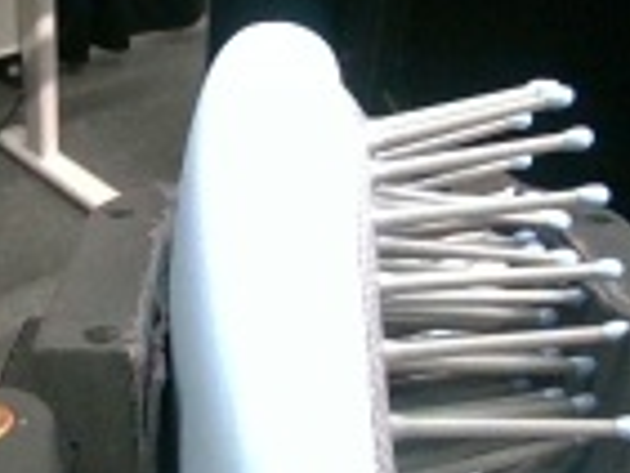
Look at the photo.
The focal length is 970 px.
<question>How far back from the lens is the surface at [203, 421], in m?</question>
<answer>Roughly 0.08 m</answer>
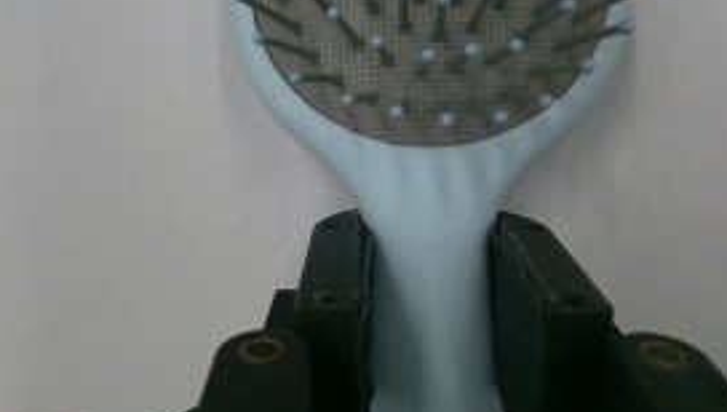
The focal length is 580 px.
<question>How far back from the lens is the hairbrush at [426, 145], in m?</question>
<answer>Roughly 0.09 m</answer>
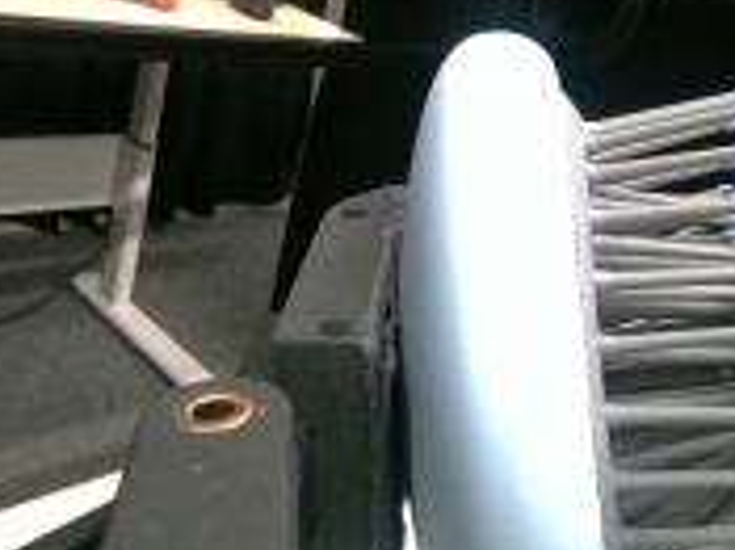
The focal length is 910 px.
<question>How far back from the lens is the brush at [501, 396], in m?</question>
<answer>Roughly 0.07 m</answer>
